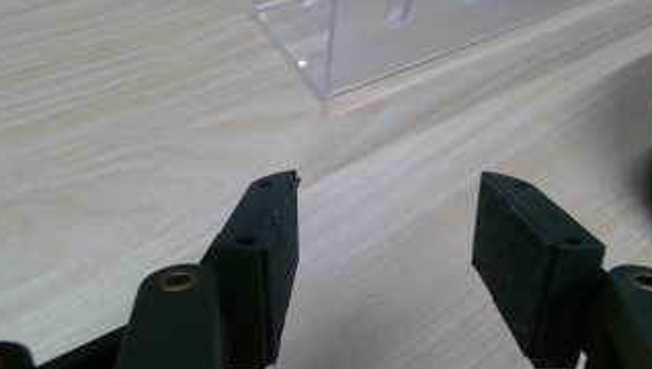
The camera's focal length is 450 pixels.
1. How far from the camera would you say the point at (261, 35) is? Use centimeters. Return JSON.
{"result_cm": 20.9}
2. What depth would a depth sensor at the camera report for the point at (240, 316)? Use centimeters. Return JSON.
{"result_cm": 8.0}
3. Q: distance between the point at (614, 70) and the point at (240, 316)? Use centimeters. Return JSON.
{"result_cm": 22.4}
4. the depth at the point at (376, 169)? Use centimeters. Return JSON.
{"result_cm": 16.9}
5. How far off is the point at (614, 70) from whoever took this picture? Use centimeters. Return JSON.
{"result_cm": 21.5}
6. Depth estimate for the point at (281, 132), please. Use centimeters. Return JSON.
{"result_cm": 17.6}
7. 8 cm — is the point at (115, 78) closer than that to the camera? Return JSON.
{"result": false}
